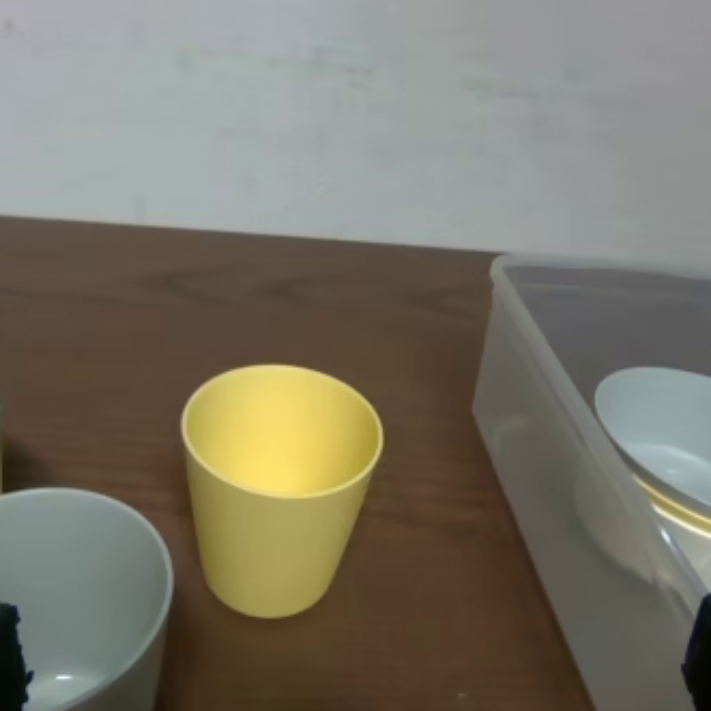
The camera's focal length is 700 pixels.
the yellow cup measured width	2.5 inches.
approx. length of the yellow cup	4.0 inches.
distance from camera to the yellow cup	11.9 inches.
